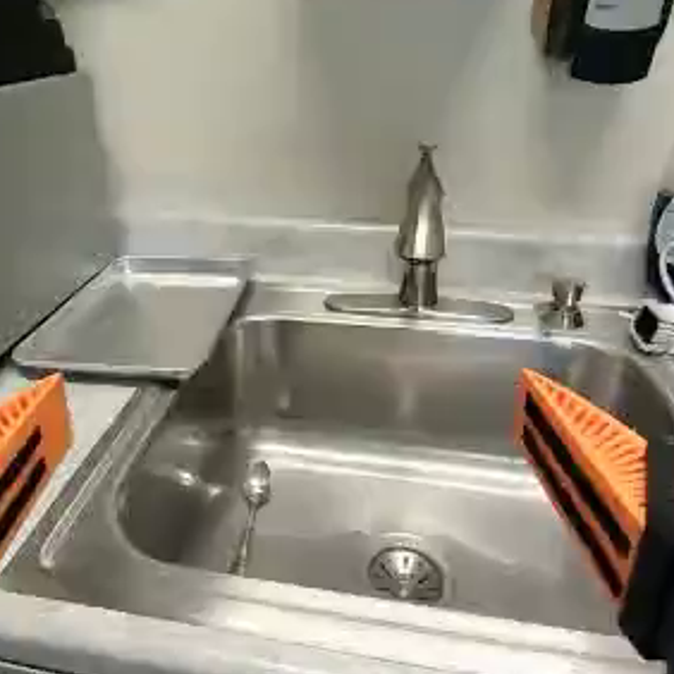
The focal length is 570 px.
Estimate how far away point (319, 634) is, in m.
0.389
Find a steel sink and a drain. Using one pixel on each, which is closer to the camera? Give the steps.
Steel sink: pixel (338, 462), depth ≈ 80.2 cm
Drain: pixel (407, 570), depth ≈ 67.7 cm
Comparison: 67.7 < 80.2
Answer: drain
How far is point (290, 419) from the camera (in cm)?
82.8
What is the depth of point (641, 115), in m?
0.755
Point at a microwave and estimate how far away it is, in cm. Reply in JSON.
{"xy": [15, 211], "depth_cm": 66.9}
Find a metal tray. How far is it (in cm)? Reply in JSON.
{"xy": [139, 319], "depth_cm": 77.3}
